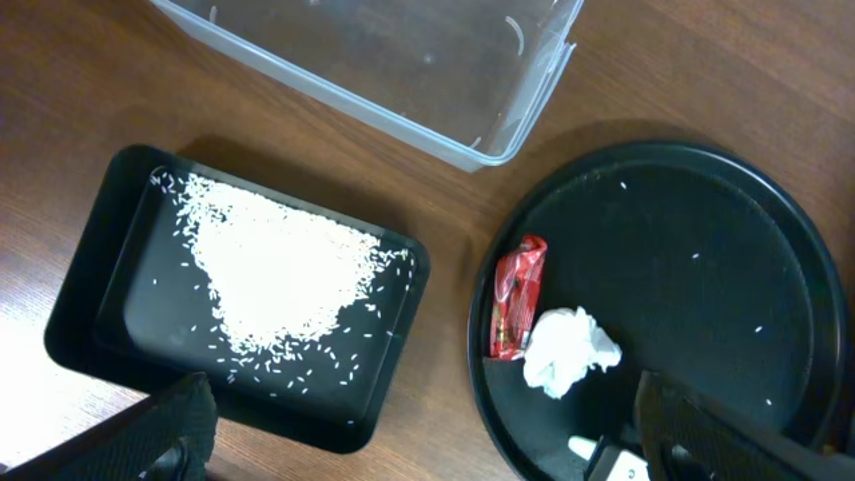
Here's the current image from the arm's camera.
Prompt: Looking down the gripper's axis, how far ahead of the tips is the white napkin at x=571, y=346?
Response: The white napkin at x=571, y=346 is 22.4 cm ahead.

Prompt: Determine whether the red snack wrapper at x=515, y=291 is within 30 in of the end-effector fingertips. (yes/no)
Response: yes

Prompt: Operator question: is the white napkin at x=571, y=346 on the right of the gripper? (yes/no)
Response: yes

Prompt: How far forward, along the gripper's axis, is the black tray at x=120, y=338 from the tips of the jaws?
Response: Still 22.5 cm.

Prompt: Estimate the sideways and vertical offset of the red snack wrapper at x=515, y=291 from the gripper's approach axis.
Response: It's 7.6 cm right and 13.6 cm down in the gripper's frame.

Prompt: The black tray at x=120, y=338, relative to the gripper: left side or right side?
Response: Left!

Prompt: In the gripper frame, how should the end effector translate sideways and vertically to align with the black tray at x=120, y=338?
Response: The sideways and vertical offset from the gripper's axis to the black tray at x=120, y=338 is 26.6 cm left and 16.7 cm down.

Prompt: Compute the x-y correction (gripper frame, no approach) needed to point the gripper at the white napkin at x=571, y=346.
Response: In the gripper frame, pointing the fingers straight at the white napkin at x=571, y=346 calls for a shift of 12.2 cm right and 17.3 cm down.

